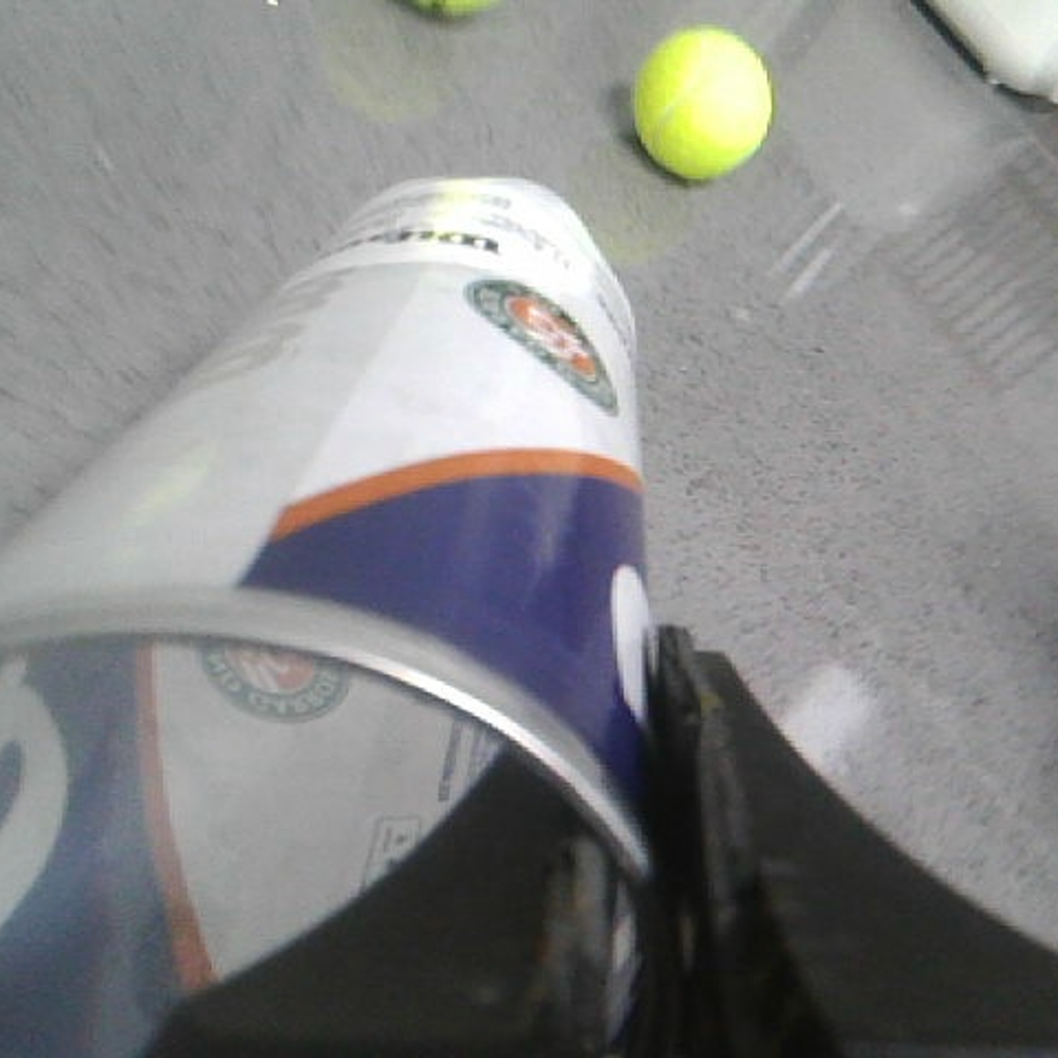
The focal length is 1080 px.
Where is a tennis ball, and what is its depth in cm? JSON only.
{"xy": [702, 87], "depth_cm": 49.9}
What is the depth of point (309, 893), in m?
0.138
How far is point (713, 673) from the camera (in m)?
0.116
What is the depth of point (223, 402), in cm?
11.8
